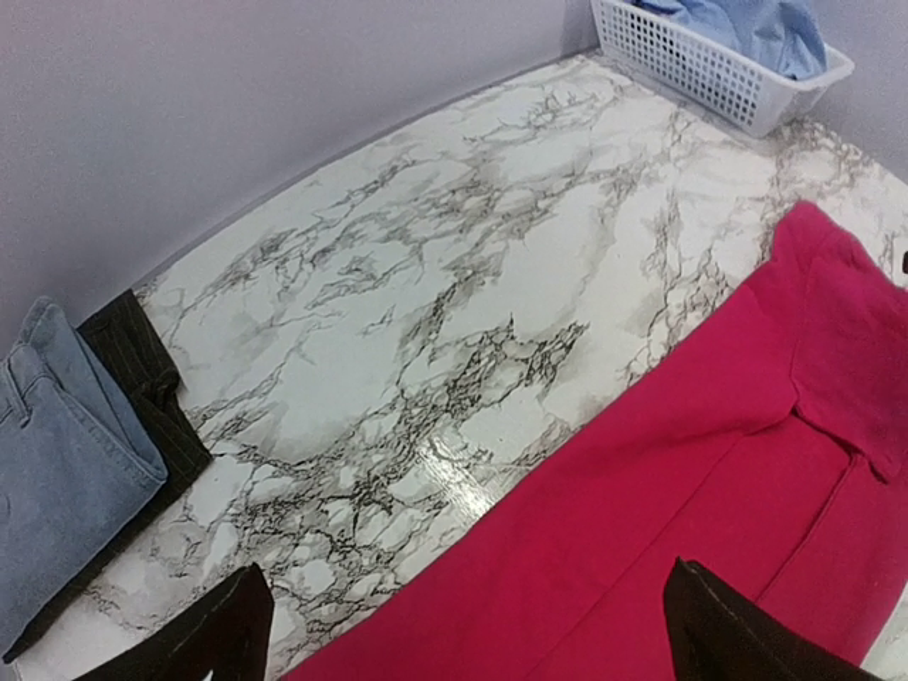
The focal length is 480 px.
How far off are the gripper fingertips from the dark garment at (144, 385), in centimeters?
32.6 cm
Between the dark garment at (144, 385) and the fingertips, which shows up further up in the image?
The dark garment at (144, 385)
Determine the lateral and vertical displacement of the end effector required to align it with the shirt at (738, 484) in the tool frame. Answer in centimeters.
Right: 18.0 cm; down: 10.6 cm
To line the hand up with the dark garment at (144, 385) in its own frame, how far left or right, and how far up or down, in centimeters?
Left: 24.4 cm; down: 6.5 cm
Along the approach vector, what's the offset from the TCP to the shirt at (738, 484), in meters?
0.148 m
